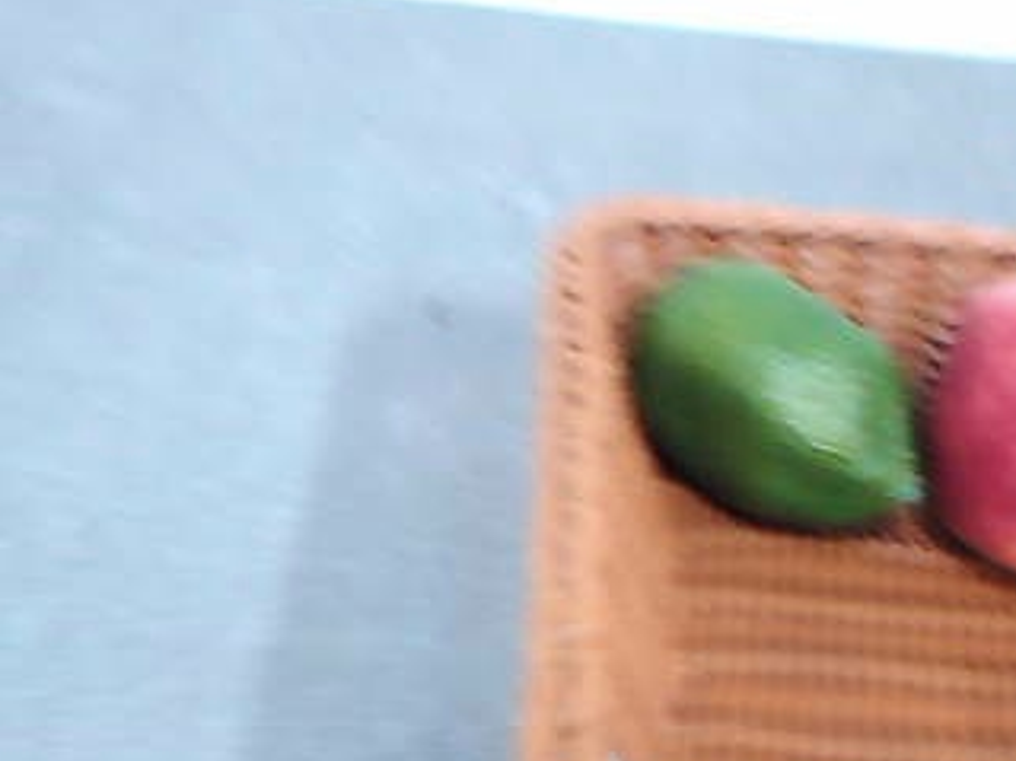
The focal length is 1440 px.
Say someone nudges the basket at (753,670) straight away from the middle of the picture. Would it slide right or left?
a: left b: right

b

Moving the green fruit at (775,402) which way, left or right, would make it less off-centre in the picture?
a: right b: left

b

